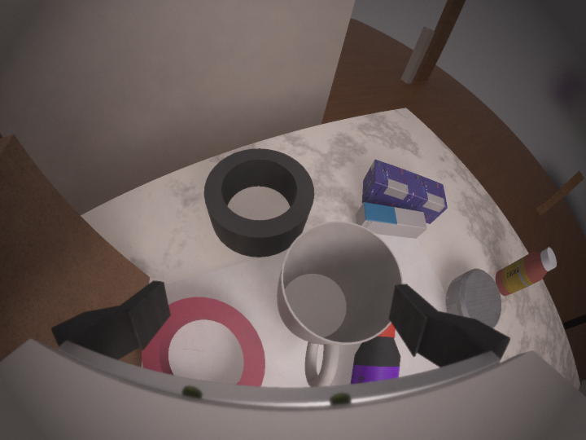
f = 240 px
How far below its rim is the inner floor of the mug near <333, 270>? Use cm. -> Around 9.6cm
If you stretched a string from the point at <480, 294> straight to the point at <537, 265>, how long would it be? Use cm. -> Around 10.8cm
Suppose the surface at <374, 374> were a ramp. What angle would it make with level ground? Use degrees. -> Around 28 deg
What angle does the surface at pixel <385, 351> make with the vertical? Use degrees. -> Around 65 deg
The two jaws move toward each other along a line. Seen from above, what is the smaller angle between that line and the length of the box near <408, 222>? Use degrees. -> Around 4 deg
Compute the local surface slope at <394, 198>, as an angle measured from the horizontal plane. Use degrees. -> Around 90 deg
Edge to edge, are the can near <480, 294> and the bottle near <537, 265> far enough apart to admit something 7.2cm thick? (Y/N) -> N
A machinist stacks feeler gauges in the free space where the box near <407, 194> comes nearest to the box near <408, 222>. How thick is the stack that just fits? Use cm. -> Around 0.8cm
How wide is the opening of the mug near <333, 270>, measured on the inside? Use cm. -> Around 8.0cm
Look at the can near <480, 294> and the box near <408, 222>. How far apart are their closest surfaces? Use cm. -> Around 7.7cm
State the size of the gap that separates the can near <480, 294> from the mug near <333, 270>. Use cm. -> Around 12.9cm
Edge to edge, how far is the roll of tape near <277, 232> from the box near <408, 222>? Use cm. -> Around 6.2cm
